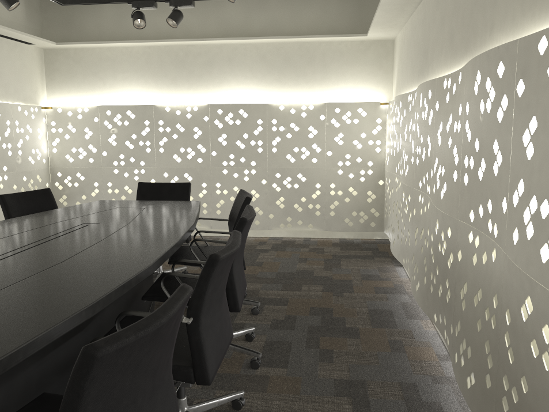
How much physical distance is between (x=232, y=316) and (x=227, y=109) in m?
2.63

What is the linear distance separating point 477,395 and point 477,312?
294 millimetres

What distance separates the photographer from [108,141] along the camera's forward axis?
17.7 feet

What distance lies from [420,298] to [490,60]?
165cm

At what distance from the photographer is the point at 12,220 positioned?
2809 millimetres

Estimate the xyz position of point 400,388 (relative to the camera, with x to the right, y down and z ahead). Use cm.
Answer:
(56, 82, 229)

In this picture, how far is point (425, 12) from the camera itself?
11.2 feet

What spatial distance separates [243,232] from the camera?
7.72 feet

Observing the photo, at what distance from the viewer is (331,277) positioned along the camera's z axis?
3999 mm

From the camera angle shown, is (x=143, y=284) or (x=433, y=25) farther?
(x=433, y=25)

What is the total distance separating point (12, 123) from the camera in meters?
4.87

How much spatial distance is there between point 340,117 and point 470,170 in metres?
3.14

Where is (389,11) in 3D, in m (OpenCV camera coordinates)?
(0.87, -1.46, 3.84)

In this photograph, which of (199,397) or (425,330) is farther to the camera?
(425,330)

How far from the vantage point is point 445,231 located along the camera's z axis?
2388 mm

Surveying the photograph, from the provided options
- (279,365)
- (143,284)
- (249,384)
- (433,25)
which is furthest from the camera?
(433,25)

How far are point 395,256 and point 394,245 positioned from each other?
0.36 ft

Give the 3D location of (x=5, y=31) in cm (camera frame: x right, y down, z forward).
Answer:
(-238, -154, 448)

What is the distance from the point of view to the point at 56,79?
5.51 meters

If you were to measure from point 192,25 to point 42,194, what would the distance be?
8.66 ft

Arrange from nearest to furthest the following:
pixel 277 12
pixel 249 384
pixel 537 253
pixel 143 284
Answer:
pixel 537 253 < pixel 249 384 < pixel 143 284 < pixel 277 12

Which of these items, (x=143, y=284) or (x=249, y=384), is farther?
(x=143, y=284)

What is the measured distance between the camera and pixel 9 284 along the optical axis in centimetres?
165
